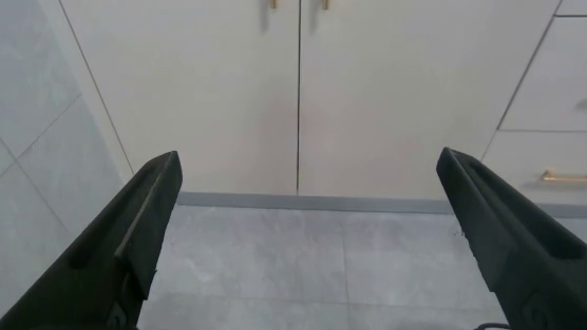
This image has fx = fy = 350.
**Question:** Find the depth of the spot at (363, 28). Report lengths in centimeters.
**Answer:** 59.7 cm

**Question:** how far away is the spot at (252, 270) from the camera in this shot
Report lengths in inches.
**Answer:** 33.8 in

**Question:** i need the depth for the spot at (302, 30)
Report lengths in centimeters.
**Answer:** 60.1 cm

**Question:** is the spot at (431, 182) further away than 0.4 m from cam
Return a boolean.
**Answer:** true

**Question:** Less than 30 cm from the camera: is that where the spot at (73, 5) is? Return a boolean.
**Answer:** false

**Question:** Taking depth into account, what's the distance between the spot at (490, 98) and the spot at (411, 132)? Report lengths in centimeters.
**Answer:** 16.0 cm

